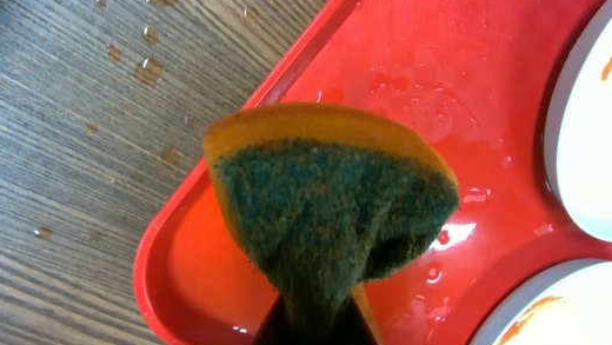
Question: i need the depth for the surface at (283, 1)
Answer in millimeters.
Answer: 156

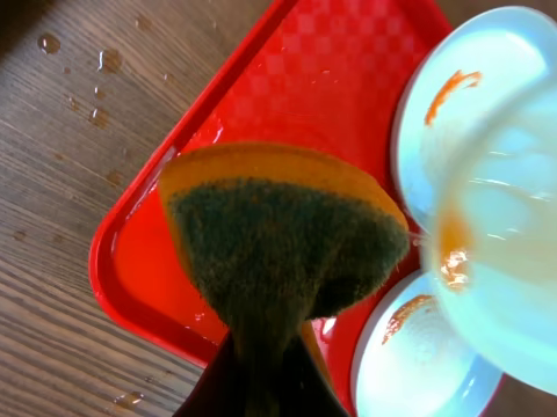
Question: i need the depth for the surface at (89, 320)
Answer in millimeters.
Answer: 220

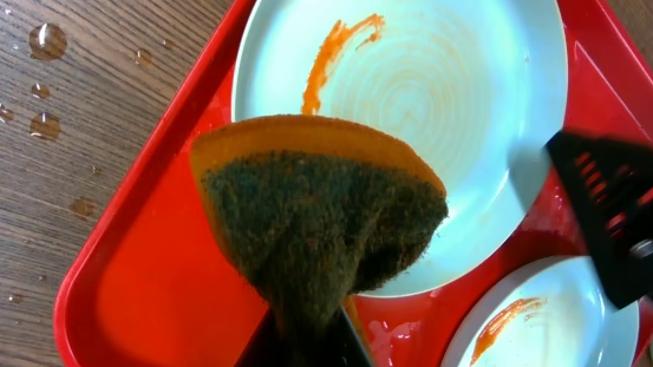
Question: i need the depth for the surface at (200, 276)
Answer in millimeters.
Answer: 176

